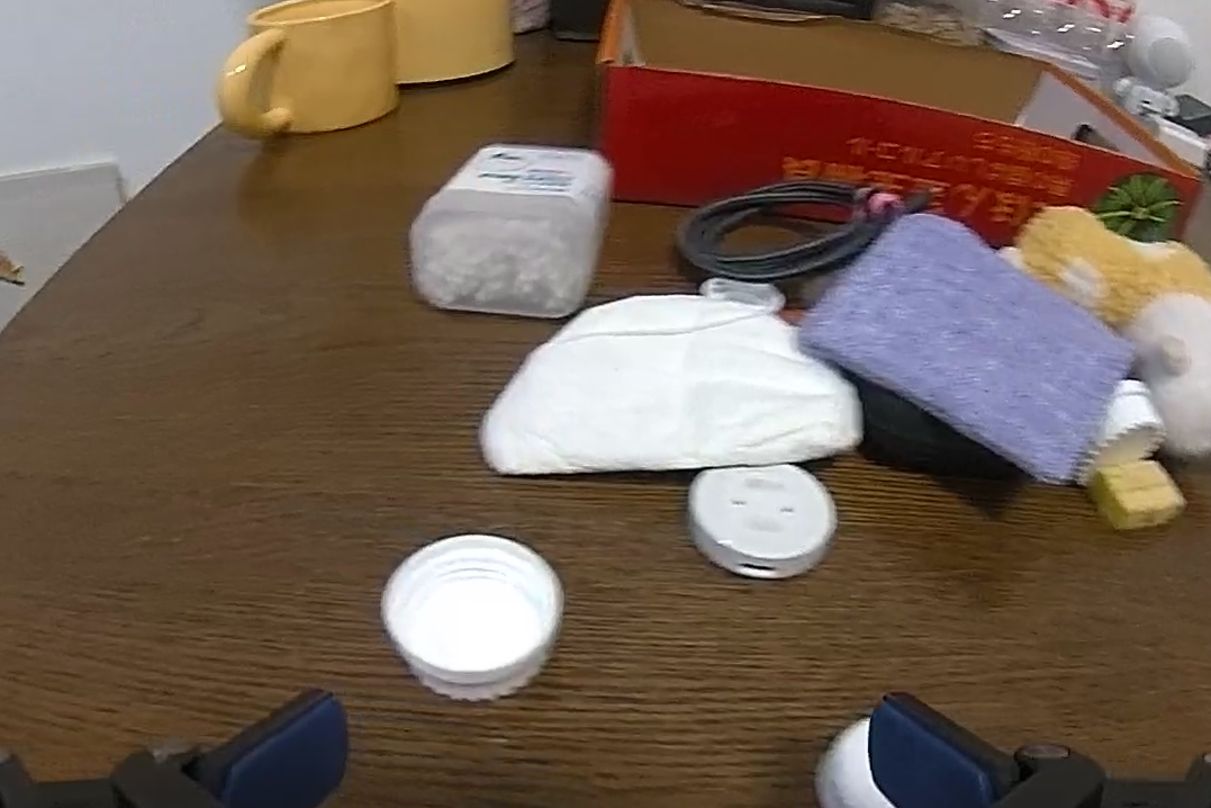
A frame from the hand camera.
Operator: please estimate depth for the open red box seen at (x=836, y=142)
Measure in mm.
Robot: 355 mm
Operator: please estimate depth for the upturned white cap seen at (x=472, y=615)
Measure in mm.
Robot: 191 mm
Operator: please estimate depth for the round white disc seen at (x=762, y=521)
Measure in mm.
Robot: 227 mm
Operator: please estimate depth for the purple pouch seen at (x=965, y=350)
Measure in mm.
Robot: 241 mm
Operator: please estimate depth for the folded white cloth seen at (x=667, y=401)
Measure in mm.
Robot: 250 mm
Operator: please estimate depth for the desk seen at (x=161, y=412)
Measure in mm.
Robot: 262 mm
